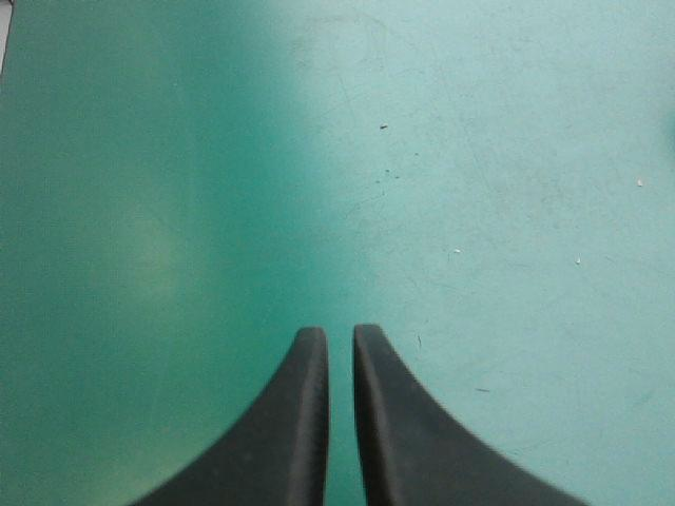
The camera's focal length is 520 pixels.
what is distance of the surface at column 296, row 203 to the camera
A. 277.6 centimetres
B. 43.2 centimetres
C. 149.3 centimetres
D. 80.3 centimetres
B. 43.2 centimetres
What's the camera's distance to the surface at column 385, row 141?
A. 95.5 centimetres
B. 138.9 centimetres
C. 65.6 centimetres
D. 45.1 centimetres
D. 45.1 centimetres
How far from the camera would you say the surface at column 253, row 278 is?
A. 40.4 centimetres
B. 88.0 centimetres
A. 40.4 centimetres
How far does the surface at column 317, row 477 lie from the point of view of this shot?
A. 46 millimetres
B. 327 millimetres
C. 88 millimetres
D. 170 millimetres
C. 88 millimetres
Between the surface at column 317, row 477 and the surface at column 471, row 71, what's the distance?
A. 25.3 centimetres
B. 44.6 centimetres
B. 44.6 centimetres
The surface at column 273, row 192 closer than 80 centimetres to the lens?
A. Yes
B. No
A. Yes
